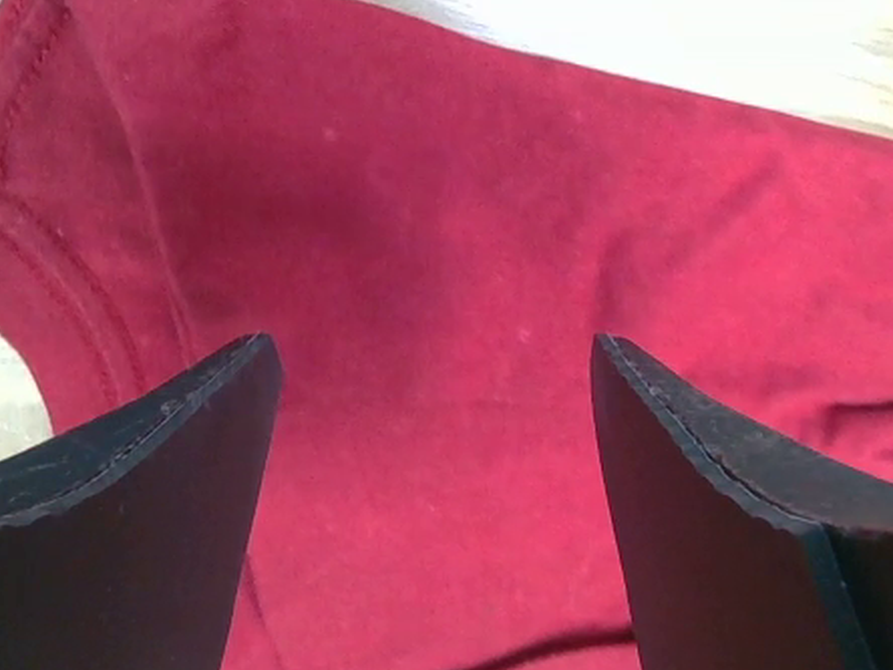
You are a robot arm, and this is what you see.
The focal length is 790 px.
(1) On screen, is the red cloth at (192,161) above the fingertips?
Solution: Yes.
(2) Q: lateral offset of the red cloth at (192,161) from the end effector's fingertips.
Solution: For the red cloth: 0.051 meters left.
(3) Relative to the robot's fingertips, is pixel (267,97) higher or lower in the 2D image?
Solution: Pixel (267,97) is higher in the 2D image.
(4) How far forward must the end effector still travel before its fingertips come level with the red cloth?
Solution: About 0.040 meters.
